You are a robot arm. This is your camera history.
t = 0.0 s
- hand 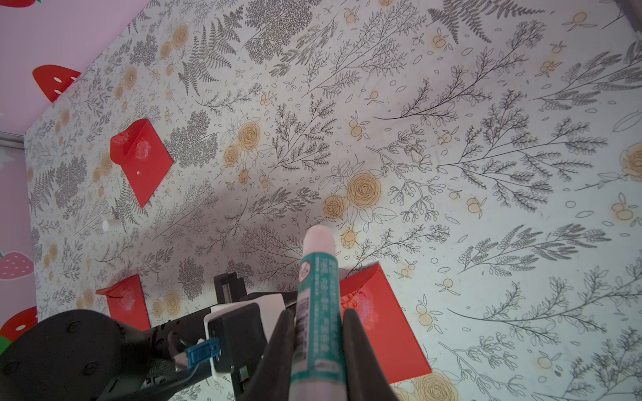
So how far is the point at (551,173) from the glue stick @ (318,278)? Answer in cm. 21.9
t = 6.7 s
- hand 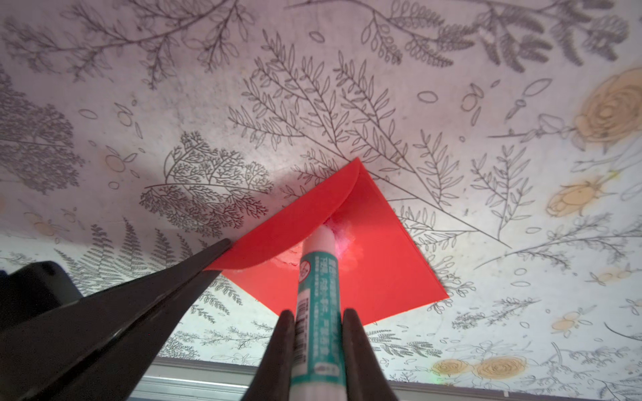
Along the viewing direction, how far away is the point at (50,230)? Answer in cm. 14.4
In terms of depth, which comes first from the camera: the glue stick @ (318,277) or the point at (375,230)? glue stick @ (318,277)
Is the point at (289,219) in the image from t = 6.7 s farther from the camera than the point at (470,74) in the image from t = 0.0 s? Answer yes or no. no
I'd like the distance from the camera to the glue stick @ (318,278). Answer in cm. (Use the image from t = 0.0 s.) 9.2
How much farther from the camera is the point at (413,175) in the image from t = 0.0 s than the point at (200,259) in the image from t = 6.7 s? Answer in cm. 11.1
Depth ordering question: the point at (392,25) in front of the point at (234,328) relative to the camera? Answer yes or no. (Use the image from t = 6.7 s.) yes
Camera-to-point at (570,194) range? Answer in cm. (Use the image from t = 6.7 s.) 11.1
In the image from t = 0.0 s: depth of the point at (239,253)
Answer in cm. 30.5
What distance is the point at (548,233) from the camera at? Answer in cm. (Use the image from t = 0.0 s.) 18.2
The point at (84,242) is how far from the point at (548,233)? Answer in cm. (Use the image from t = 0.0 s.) 73.3
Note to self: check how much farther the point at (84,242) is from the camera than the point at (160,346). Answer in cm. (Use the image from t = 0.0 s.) 28.5
